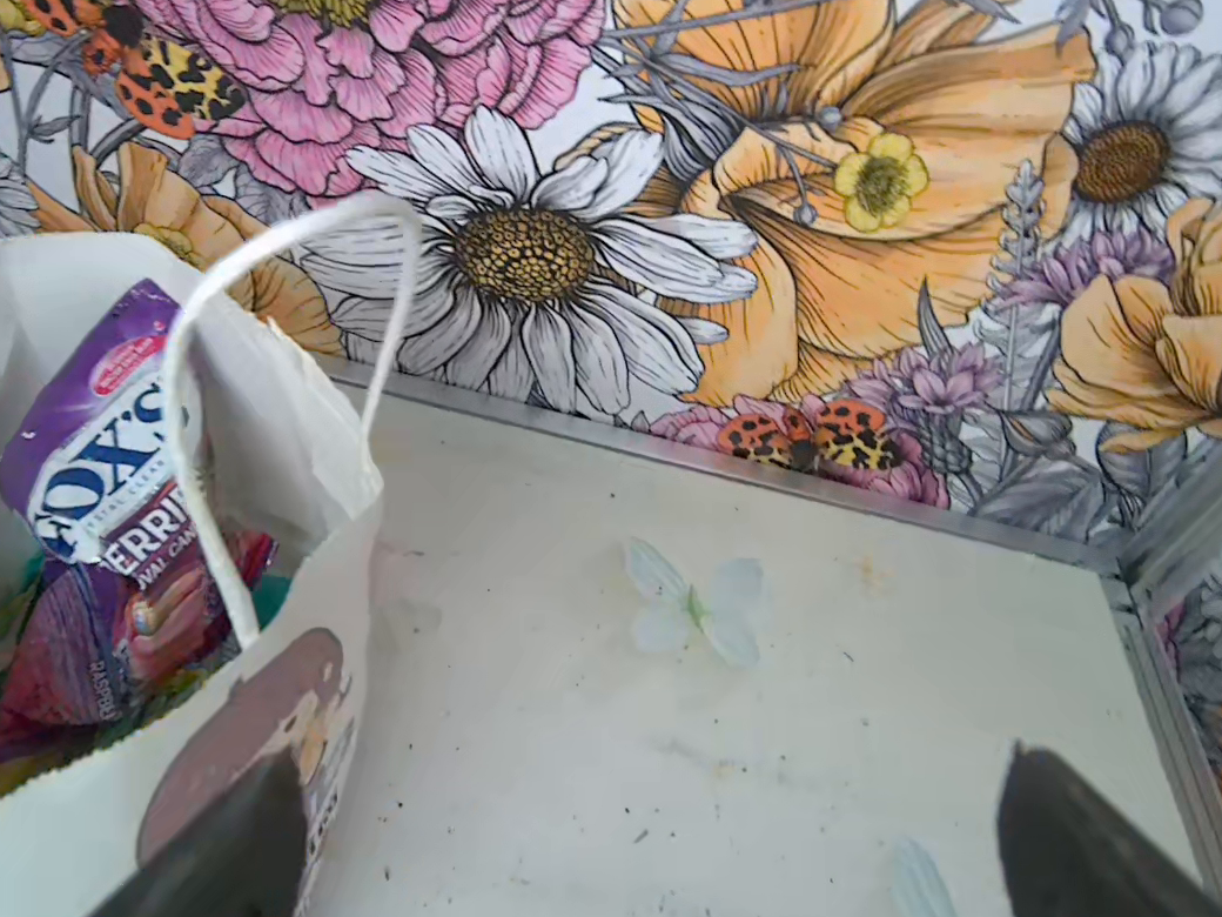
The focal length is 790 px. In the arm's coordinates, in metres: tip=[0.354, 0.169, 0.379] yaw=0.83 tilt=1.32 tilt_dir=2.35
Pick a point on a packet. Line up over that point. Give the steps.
Packet: pixel (122, 620)
Spot straight below the gripper: below the picture
Gap right in the picture ≈ -0.157 m
Gap up in the picture ≈ 0.122 m
Picture right, in the arm's axes = (cos(yaw), sin(yaw)) = (cos(0.83), sin(0.83)) = (0.675, 0.738)
Picture up, in the arm's axes = (-sin(yaw), cos(yaw)) = (-0.738, 0.675)
Move = gap right × picture right + gap up × picture up = -0.157 × (0.675, 0.738) + 0.122 × (-0.738, 0.675) = (-0.196, -0.034) m
Target = tip + move = (0.354, 0.169) + (-0.196, -0.034) = (0.158, 0.135) m
Distance to move = √((-0.196)² + (-0.034)²) = 0.199 m
Lined up before moving (within 0.02 m)? 0.199 ≥ 0.02, so no
